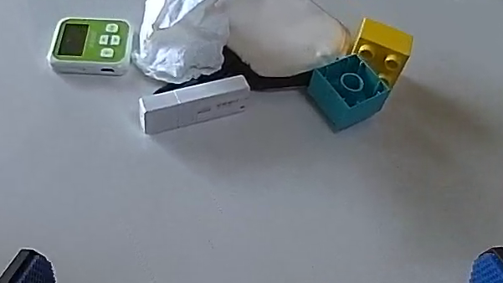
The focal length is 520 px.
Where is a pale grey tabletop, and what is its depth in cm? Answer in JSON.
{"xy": [7, 186], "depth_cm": 22.7}
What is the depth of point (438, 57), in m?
0.34
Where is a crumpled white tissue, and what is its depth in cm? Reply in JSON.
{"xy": [195, 18], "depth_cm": 25.5}
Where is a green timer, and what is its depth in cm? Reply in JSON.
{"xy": [92, 45], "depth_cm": 27.8}
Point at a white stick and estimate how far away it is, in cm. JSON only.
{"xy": [195, 108], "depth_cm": 26.0}
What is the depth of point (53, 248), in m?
0.21
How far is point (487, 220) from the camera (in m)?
0.26
